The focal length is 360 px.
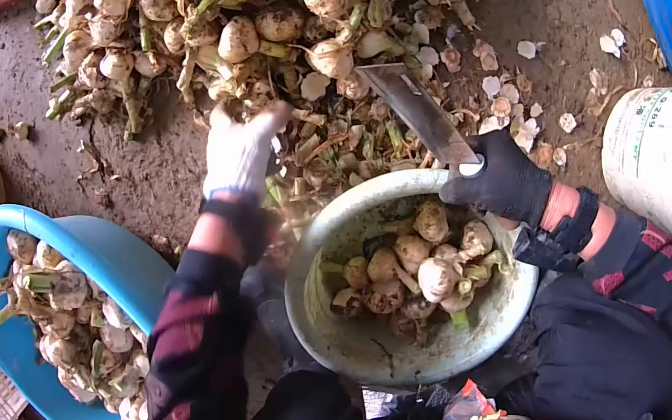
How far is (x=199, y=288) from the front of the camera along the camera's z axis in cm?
30.2

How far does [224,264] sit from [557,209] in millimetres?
311

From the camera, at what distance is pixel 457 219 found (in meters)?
0.497

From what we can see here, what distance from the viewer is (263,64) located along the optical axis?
1.370 feet

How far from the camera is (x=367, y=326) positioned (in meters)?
0.548

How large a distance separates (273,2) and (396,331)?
503 millimetres

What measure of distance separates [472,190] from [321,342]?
298 millimetres

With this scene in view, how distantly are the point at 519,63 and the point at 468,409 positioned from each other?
47.0 cm

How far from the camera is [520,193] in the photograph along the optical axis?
0.271 metres

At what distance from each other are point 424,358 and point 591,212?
35.3cm

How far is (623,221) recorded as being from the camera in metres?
0.243

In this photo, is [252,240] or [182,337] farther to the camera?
[252,240]

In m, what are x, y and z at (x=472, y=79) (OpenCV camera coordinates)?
(0.196, -0.183, 0.458)

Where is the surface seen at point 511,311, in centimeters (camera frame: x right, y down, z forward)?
(25.0, 15.1, 45.6)

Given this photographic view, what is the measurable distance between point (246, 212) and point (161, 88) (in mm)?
273

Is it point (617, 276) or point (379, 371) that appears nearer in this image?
point (617, 276)

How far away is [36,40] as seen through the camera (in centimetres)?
41.8

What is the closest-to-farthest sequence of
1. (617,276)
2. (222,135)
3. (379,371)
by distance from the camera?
(617,276)
(222,135)
(379,371)

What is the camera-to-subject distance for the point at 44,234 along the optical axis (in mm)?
322

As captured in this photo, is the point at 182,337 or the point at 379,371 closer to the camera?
the point at 182,337

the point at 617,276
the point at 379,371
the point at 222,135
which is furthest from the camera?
the point at 379,371

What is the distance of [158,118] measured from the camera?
485 millimetres

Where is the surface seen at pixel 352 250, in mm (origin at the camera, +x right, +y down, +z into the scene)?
(24, 60, 521)
